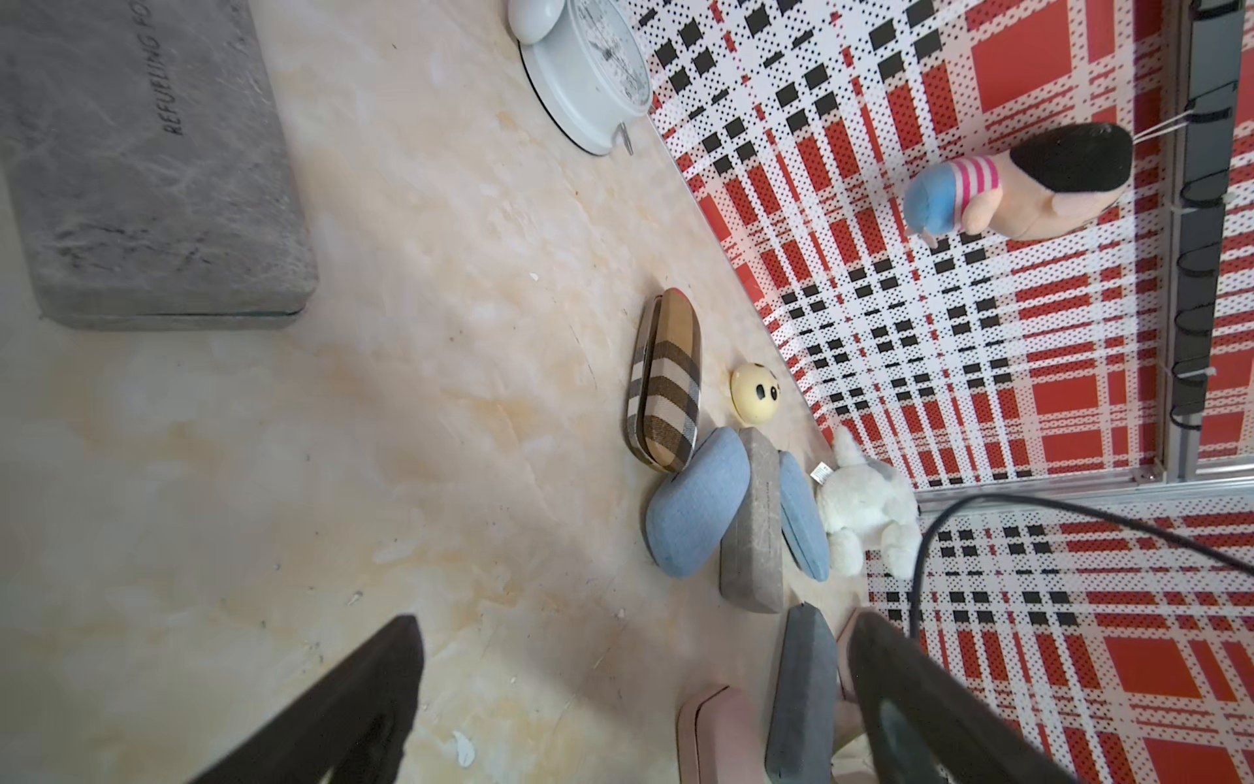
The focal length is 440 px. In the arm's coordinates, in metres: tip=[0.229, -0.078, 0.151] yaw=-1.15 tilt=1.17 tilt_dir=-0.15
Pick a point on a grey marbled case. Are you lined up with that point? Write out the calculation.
Grey marbled case: at (149, 170)
Going straight down, the gripper lands at: (349, 619)
Error right in the picture ≈ -0.098 m
Error up in the picture ≈ 0.118 m
Picture right, in the arm's axes = (cos(yaw), sin(yaw)) = (cos(-1.15), sin(-1.15)) = (0.408, -0.913)
Picture up, in the arm's axes = (-sin(yaw), cos(yaw)) = (0.913, 0.408)
Move = error right × picture right + error up × picture up = -0.098 × (0.408, -0.913) + 0.118 × (0.913, 0.408) = (0.068, 0.138) m
New position = tip + move = (0.229, -0.078) + (0.068, 0.138) = (0.297, 0.060) m
Length of the move = √(0.068² + 0.138²) = 0.154 m
Lined up (within 0.02 m)? 0.154 ≥ 0.02, so no
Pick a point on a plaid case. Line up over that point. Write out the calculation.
Plaid case: at (668, 379)
Going straight down, the gripper lands at: (349, 619)
Error right in the picture ≈ 0.171 m
Error up in the picture ≈ 0.148 m
Picture right, in the arm's axes = (cos(yaw), sin(yaw)) = (cos(-1.15), sin(-1.15)) = (0.408, -0.913)
Picture up, in the arm's axes = (-sin(yaw), cos(yaw)) = (0.913, 0.408)
Move = error right × picture right + error up × picture up = 0.171 × (0.408, -0.913) + 0.148 × (0.913, 0.408) = (0.205, -0.096) m
New position = tip + move = (0.229, -0.078) + (0.205, -0.096) = (0.434, -0.174) m
Length of the move = √(0.205² + (-0.096)²) = 0.226 m
Lined up already (within 0.02 m)? 0.226 ≥ 0.02, so no
